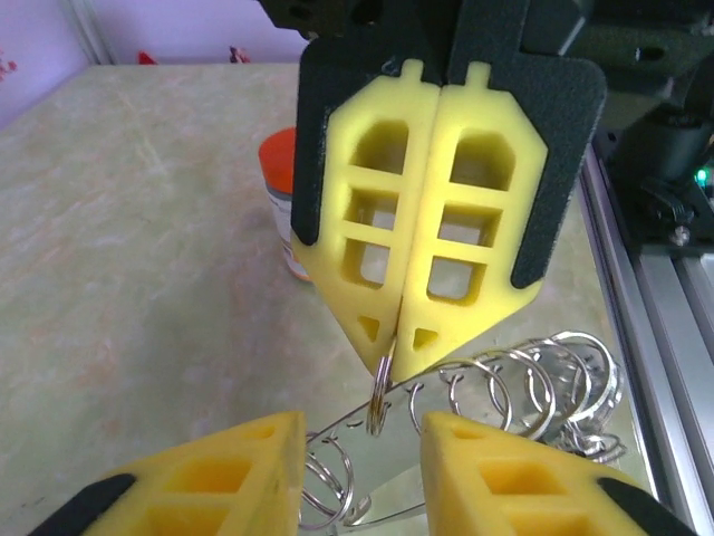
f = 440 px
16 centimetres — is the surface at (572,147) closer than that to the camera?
yes
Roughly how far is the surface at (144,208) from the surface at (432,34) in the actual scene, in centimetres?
Somewhere around 42.2 centimetres.
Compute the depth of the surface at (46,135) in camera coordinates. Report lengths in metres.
Close to 0.557 metres.
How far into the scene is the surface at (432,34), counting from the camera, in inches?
2.9 inches or so.
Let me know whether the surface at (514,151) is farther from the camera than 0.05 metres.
yes
